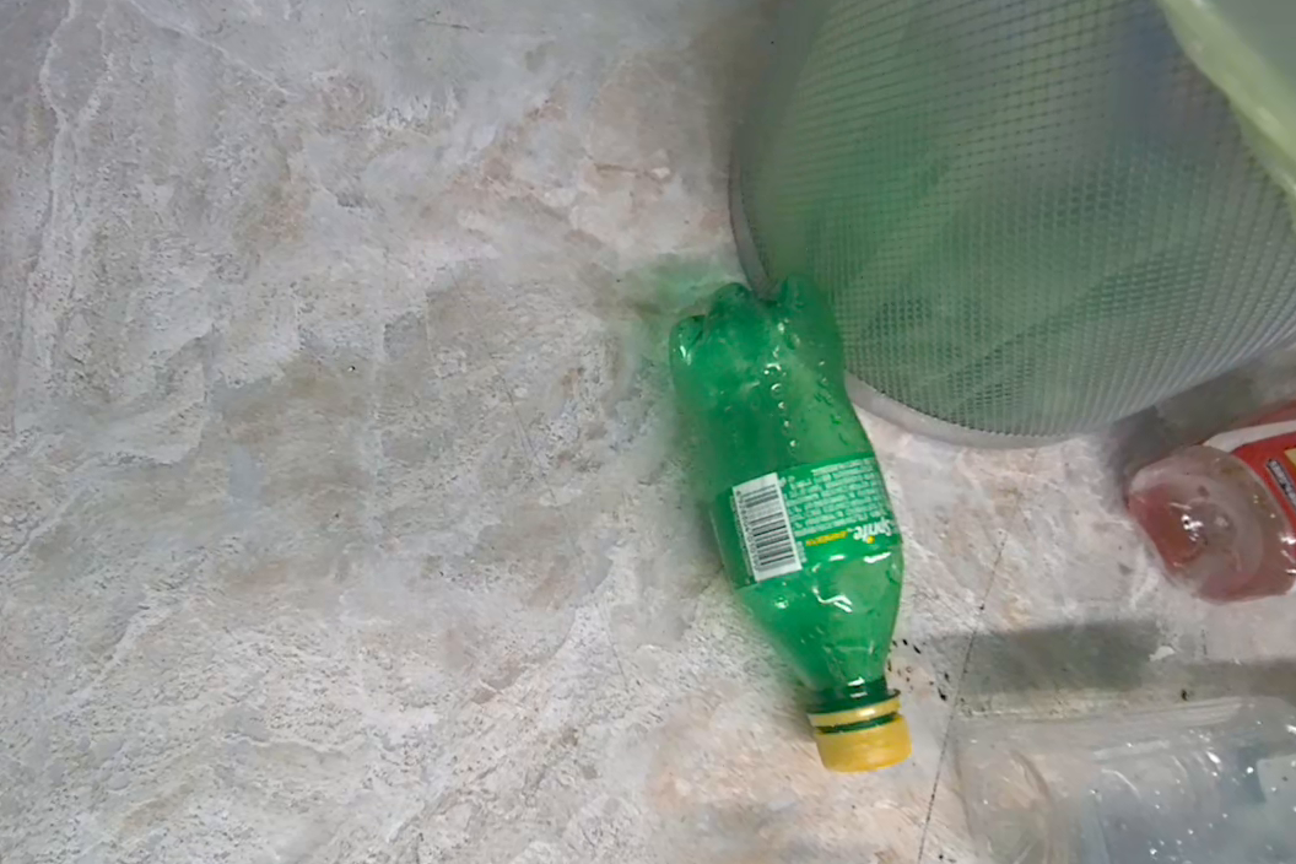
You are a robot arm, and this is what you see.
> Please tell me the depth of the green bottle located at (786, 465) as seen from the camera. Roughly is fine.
0.28 metres
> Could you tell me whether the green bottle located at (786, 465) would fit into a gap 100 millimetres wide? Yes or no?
yes
